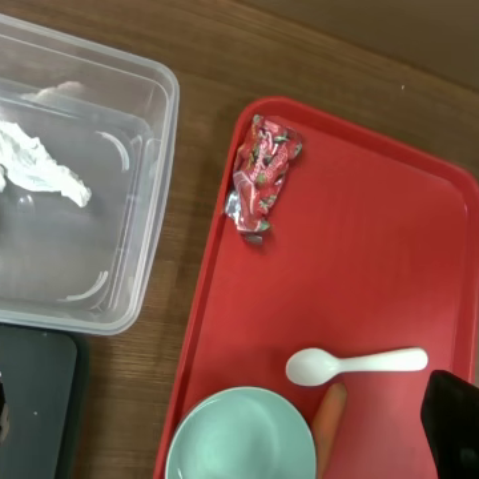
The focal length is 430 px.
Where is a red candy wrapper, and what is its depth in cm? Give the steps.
Location: (272, 145)
Endpoints: (235, 170), (281, 188)
Span in the image = √((281 − 235)² + (188 − 170)²) = 49 px
True span ≈ 4.8 cm
Distance from the camera = focal length × true span ÷ span in the image = 430 × 4.8 ÷ 49 = 42.1 cm
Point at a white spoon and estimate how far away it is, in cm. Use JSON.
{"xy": [313, 366], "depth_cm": 38.6}
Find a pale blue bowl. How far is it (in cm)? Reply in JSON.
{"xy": [241, 439], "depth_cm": 35.4}
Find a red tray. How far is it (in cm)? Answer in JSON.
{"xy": [357, 284], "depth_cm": 42.7}
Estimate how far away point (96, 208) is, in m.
0.36
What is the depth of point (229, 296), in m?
0.39
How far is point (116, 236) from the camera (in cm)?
36.5
